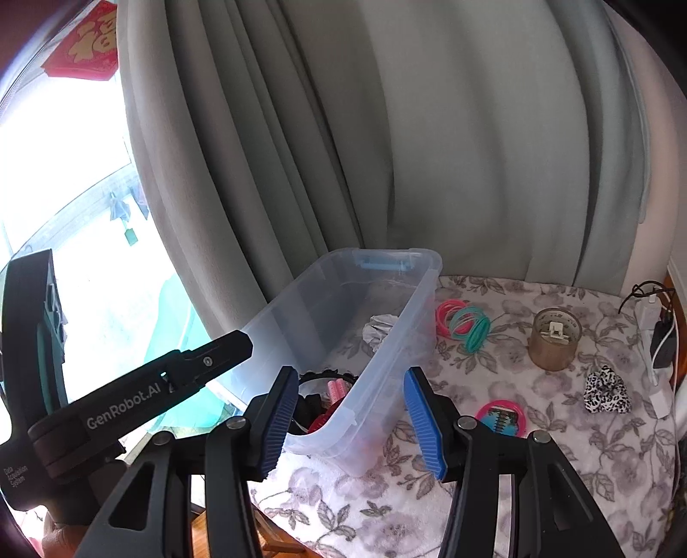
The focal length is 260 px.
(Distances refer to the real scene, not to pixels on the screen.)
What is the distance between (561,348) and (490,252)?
248 millimetres

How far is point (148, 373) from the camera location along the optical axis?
7.6 cm

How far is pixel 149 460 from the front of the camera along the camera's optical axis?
0.170 feet

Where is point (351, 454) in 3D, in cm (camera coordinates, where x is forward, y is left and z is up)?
(24.3, -0.3, -15.9)

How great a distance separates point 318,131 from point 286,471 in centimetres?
57.9

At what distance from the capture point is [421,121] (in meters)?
0.337

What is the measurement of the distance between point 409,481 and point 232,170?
45.7 centimetres

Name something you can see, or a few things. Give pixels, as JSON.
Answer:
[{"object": "amber glass jar", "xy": [554, 338]}, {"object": "clear plastic bin", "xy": [386, 365]}, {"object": "leopard scrunchie", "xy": [607, 393]}]

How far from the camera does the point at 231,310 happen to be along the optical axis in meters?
0.337

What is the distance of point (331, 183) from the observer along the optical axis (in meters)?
0.495

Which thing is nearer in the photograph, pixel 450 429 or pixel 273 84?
pixel 450 429

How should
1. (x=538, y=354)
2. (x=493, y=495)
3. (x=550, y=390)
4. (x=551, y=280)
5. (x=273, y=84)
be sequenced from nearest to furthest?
(x=493, y=495) → (x=550, y=390) → (x=538, y=354) → (x=273, y=84) → (x=551, y=280)

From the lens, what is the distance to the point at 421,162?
0.396m

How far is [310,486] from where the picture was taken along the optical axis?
11.34 inches

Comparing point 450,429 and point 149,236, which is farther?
point 149,236

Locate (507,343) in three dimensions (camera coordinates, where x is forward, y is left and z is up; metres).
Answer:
(0.372, -0.260, -0.067)

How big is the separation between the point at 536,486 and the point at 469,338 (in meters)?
0.334

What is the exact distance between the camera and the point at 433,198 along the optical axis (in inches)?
17.36
